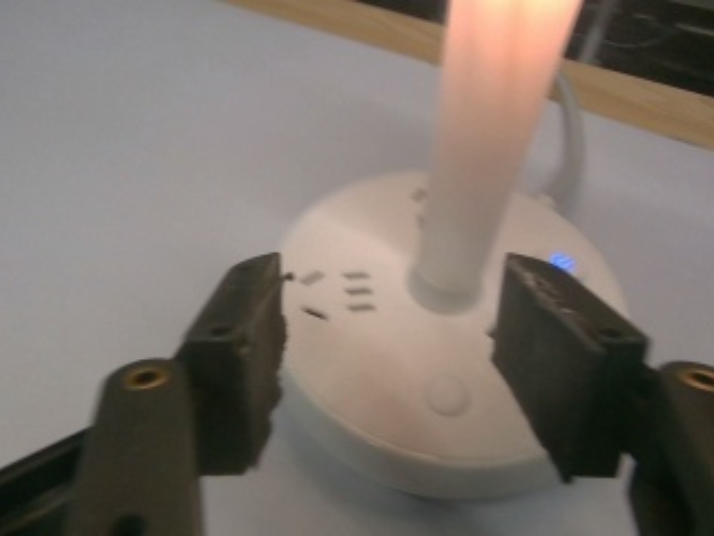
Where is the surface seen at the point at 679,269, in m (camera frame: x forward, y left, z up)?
(0.205, -0.134, -0.001)

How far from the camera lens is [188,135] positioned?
0.833 ft

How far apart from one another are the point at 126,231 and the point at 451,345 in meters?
0.149

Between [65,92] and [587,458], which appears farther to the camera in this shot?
[65,92]

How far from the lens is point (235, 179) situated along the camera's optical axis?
23.2 centimetres

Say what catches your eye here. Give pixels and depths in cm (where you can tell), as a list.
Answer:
- white cord (572, 123)
- stem (478, 168): 11.2 cm
- small blue light (565, 266)
- round button (449, 396): 13.4 cm

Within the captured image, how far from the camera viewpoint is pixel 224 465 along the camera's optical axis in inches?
2.94

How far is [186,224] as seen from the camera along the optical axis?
21.2 cm

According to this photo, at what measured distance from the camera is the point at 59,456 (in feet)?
0.202

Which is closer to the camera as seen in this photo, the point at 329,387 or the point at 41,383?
the point at 329,387

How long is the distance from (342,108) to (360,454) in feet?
0.655

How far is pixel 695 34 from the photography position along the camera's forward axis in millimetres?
1676

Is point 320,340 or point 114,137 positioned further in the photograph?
point 114,137

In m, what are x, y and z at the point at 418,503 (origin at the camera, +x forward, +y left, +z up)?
(0.143, -0.018, -0.069)

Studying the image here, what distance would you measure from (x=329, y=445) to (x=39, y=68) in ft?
0.986

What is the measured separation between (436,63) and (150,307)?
235 mm

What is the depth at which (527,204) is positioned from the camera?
18.3 cm

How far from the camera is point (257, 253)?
203 millimetres
